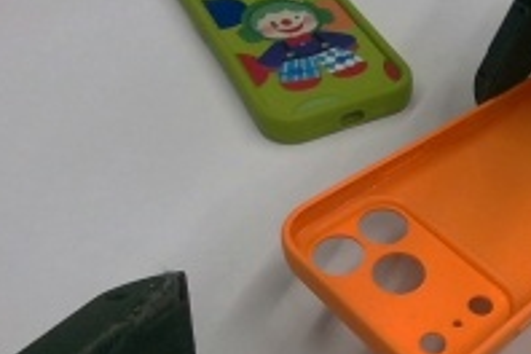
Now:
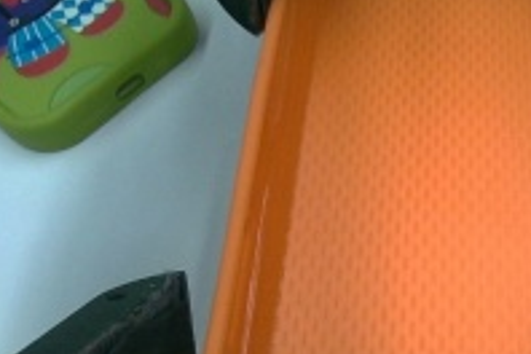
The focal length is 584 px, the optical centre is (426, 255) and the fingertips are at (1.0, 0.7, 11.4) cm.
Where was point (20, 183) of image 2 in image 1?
[250, 156]
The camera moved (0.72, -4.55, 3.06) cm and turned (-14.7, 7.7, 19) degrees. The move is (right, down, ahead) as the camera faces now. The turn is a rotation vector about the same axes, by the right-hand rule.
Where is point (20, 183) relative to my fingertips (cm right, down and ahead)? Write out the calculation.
In image 1: (250, 156)
Lens distortion: small
Without the rotation = (250, 156) rotated by (14.7, -7.7, -19) degrees = (93, 71)
Disparity in y = 71 - 183 = -112 px
Pixels from centre = 71 - 255 = -184 px
Depth = (focal length * move down - pixels from centre * move ahead) / disparity = (584 * (-4.55) - (-184) * 3.06) / (-112) = (-2657.2 - (-563.04)) / (-112) = -2094.16 / (-112) = 18.7 cm
Right of the camera = (x - centre x) * depth / focal length = (20 - 426) * 18.7 / 584 = -13.0 cm
Down from the camera = (y - centre y) * depth / focal length = (183 - 255) * 18.7 / 584 = -2.3 cm
Offset = (right, down, depth) - fingertips = (-13.0, -2.3, 18.7) - (1.0, 0.7, 11.4) = (-14.0, -3.0, 7.3) cm
Between the fingers? no
